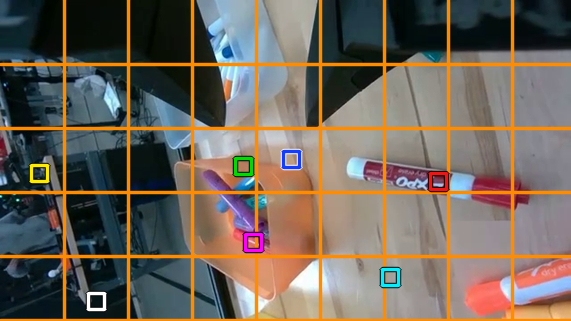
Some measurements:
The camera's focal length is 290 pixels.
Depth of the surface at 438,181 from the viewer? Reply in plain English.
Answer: Seen from the camera, the surface at 438,181 lies at a depth of 19.5 cm.
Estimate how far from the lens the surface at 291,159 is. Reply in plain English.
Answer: Along the camera's viewing axis, the surface at 291,159 is 31.7 cm out.
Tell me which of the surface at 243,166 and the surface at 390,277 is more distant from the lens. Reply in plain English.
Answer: Of the surface at 243,166 and the surface at 390,277, the one with the larger depth is the surface at 243,166.
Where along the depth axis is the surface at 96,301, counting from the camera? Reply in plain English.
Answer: Relative to the camera, the surface at 96,301 sits at a depth of 341.7 cm.
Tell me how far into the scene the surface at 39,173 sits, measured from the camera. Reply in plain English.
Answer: The estimated depth of the surface at 39,173 from the camera is 246.1 cm.
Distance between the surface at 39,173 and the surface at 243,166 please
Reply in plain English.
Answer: The distance of the surface at 39,173 from the surface at 243,166 is about 298.5 cm.
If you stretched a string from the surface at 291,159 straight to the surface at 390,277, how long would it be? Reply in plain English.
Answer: The actual distance between the surface at 291,159 and the surface at 390,277 is close to 15.0 cm.
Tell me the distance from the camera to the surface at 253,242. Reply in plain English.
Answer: By my estimate, the surface at 253,242 is 36.7 cm from the camera.
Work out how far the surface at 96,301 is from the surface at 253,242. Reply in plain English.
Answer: The surface at 253,242 lies at a distance from the surface at 96,301 of about 408.6 cm.
